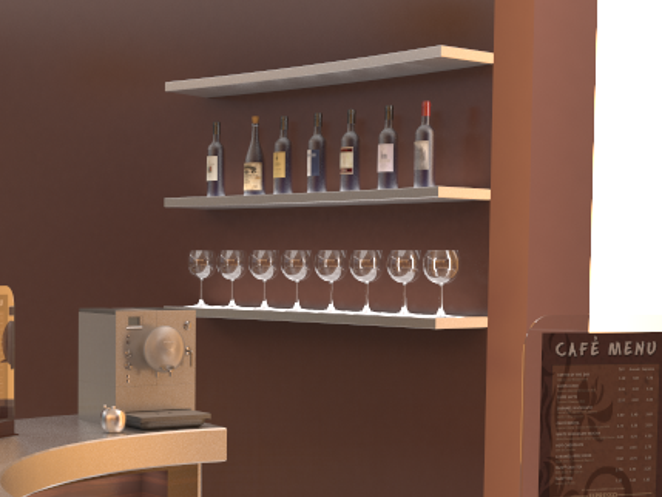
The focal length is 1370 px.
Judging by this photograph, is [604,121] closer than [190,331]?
No

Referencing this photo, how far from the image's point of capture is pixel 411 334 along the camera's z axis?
487 centimetres

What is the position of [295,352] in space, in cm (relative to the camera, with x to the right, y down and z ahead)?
(-14, 40, 523)

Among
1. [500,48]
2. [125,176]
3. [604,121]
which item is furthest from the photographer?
[125,176]

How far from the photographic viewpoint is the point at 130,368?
3.94 metres

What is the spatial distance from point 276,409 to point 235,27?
1.51m

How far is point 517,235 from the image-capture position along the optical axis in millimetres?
4725

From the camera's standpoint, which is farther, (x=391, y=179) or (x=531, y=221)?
(x=531, y=221)

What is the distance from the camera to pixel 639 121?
5.17 m

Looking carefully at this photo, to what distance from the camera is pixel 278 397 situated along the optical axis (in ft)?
17.3

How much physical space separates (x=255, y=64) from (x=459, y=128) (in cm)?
102

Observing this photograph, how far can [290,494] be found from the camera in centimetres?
524

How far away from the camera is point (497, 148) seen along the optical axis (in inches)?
183

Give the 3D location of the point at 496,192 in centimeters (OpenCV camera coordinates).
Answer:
(54, -18, 465)

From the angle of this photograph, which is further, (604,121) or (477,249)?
(604,121)

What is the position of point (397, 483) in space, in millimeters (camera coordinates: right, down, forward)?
(237, 842, 4900)

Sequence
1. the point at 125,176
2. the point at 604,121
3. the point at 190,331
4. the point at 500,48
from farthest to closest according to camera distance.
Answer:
the point at 125,176, the point at 604,121, the point at 500,48, the point at 190,331

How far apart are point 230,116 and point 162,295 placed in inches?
31.2

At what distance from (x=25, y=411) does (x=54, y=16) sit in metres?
1.74

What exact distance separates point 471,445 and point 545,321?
2833mm

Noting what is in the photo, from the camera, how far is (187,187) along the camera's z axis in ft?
18.3

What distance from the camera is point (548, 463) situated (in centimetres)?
190

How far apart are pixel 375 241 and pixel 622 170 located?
0.98 m
